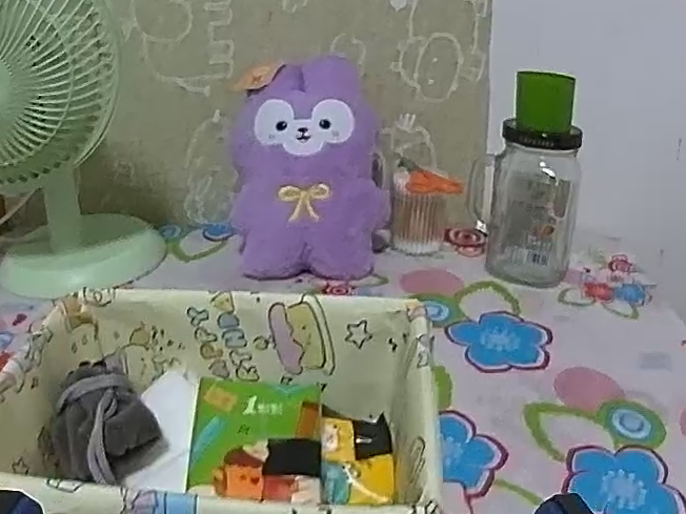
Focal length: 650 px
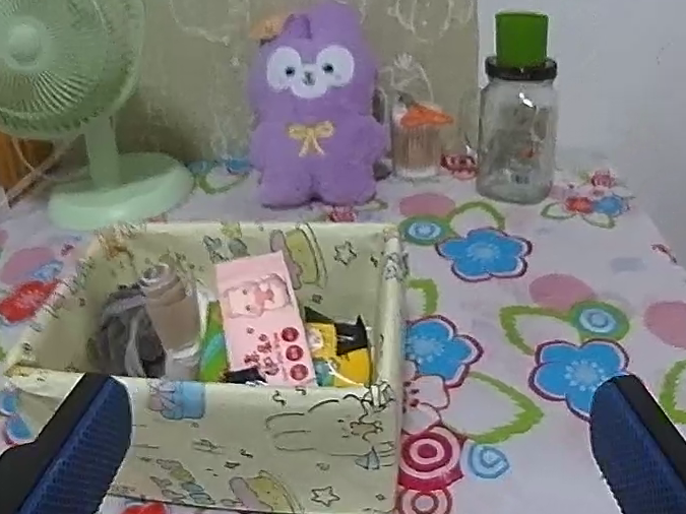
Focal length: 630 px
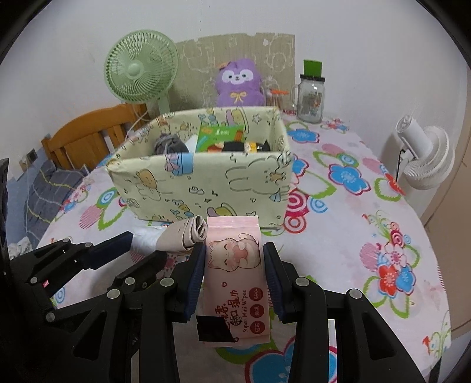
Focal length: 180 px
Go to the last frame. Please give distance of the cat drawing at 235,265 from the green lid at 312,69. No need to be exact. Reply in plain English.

From the cat drawing at 235,265 to the green lid at 312,69 it is 50 cm.

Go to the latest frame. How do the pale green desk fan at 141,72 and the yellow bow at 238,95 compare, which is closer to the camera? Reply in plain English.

Of the pale green desk fan at 141,72 and the yellow bow at 238,95, the one in front from the camera's view is the pale green desk fan.

